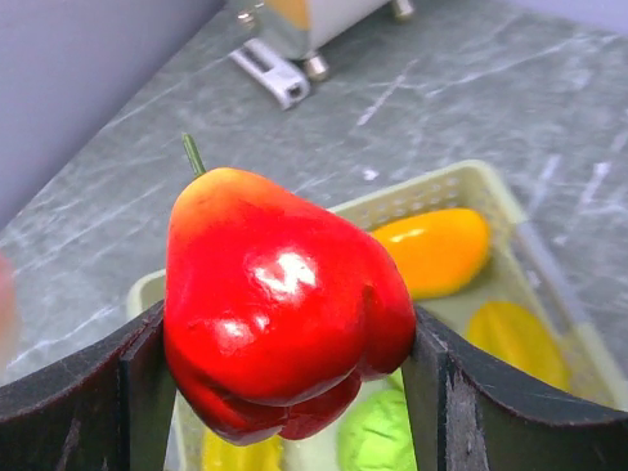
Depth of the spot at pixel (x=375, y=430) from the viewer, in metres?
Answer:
about 0.320 m
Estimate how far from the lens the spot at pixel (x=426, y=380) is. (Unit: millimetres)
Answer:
about 109 mm
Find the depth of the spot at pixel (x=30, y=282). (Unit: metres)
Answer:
about 0.519 m
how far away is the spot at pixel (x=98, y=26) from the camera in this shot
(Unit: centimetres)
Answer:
about 58.5 cm
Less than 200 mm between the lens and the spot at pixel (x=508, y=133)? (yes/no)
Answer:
no
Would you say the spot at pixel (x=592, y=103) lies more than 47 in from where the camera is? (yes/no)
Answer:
no
